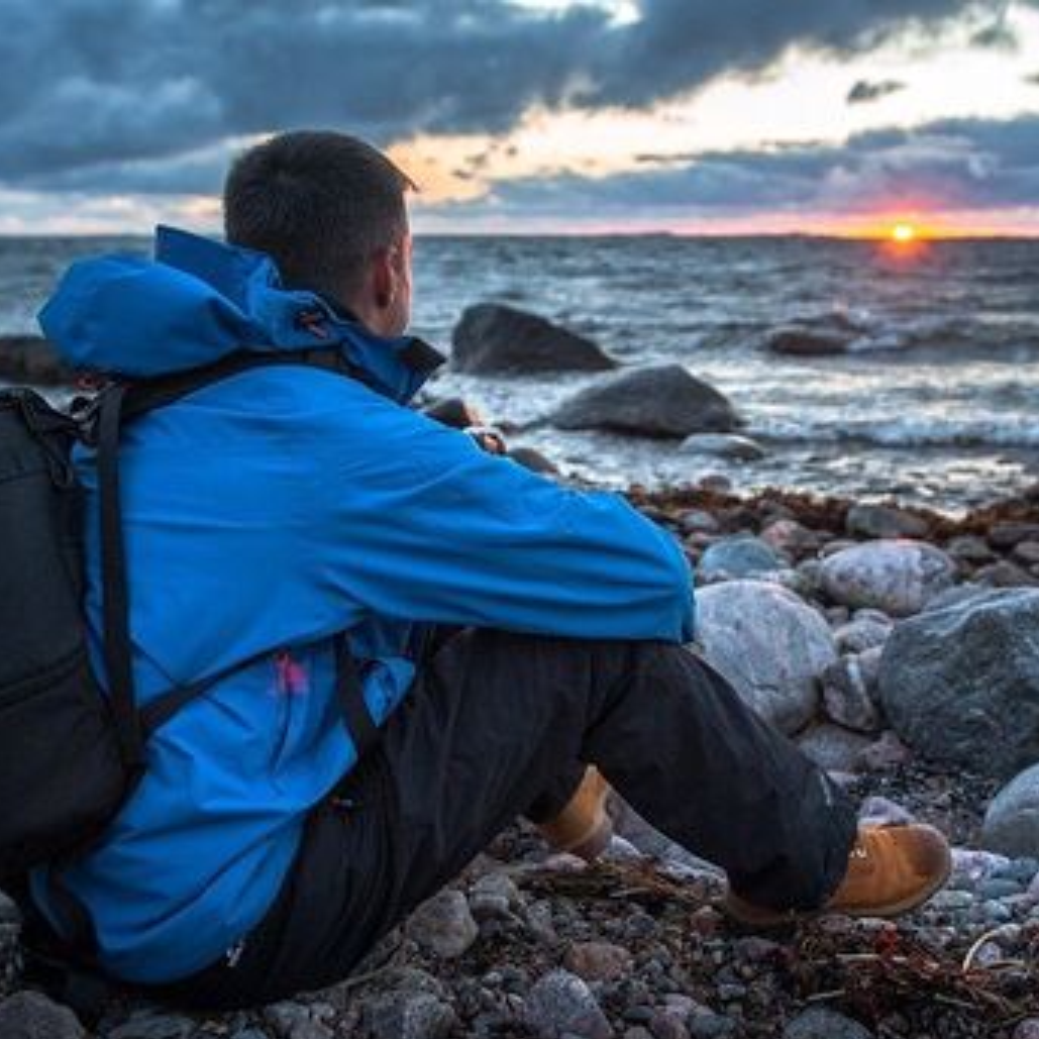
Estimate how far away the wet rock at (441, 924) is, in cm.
347.8
